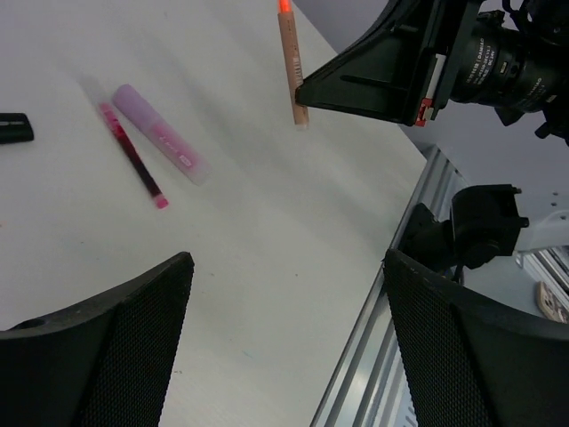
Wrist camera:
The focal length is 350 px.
- How long does the purple cap measure from end to end?
- around 4.5 cm
- depth check: the orange pen vs the purple cap, which is farther
- the purple cap
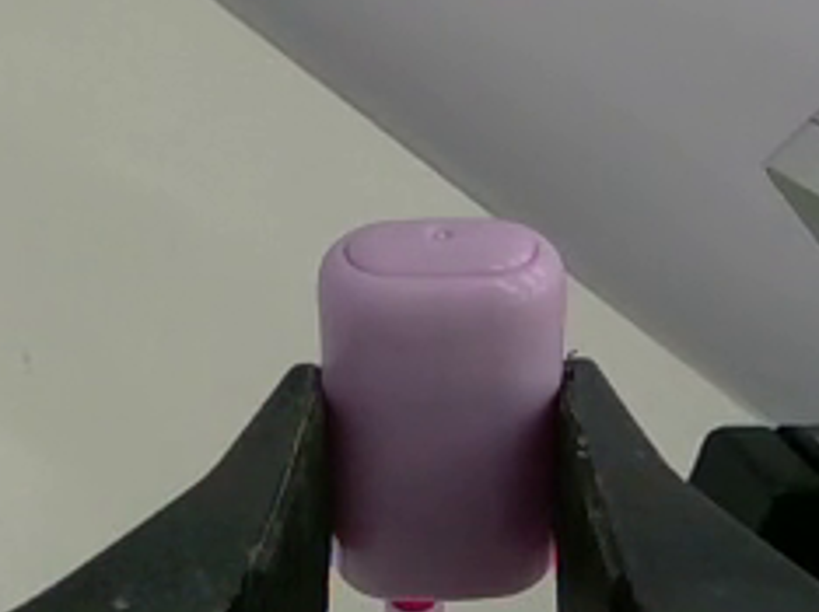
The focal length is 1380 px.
- How long does the stubby light purple cap located at (439, 312) measure from end to end?
- around 3.9 cm
